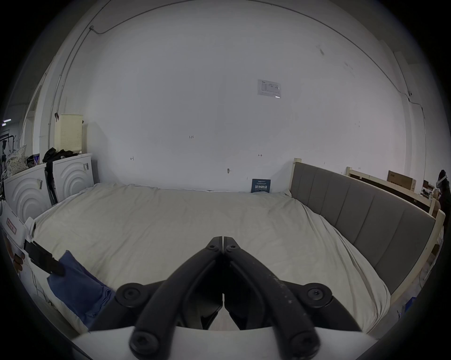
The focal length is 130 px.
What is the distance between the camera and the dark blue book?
From the viewpoint of this photo, the dark blue book is 119.9 centimetres away.
